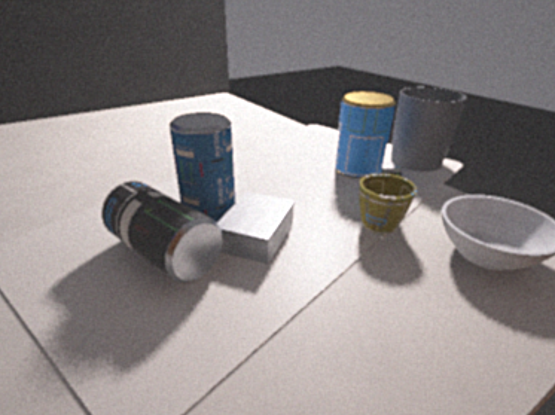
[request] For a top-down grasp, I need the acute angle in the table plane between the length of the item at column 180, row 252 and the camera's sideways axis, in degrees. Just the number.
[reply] 40
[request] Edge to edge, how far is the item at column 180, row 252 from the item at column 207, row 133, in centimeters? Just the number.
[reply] 1.5
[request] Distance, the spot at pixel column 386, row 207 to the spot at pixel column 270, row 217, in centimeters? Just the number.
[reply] 12.7
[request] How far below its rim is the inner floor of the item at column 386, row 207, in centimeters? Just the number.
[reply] 4.9
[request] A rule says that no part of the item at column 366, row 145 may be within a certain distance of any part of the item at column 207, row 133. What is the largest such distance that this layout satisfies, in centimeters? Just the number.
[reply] 19.1
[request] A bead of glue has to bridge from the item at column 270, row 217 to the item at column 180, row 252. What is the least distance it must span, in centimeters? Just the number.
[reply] 0.6
